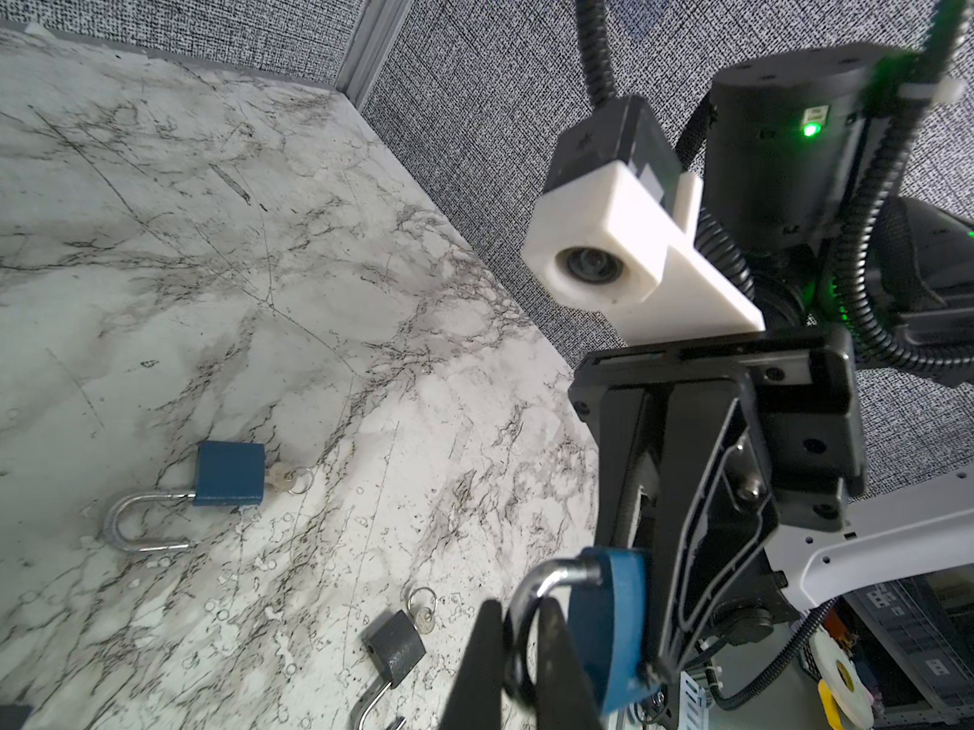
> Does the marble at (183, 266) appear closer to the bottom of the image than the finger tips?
no
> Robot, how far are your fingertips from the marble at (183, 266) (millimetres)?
363 mm
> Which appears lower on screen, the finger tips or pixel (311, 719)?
pixel (311, 719)
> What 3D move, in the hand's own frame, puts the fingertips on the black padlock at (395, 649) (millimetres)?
75 mm left, 175 mm down and 109 mm forward
